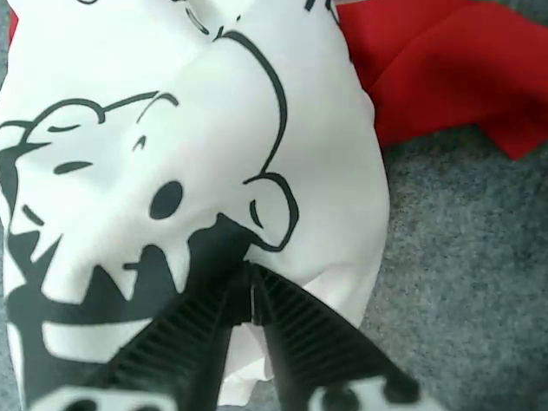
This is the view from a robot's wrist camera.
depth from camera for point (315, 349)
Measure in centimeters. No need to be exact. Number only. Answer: 9
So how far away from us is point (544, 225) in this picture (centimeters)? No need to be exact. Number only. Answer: 18
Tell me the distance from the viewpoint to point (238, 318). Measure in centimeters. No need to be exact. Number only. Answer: 12
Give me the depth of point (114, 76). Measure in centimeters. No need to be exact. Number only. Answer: 13
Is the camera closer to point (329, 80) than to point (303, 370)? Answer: nope
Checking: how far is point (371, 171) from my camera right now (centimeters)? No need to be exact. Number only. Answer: 14
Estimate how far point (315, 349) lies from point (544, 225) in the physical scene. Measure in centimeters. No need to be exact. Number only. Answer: 15
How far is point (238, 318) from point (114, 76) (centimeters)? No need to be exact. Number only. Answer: 9
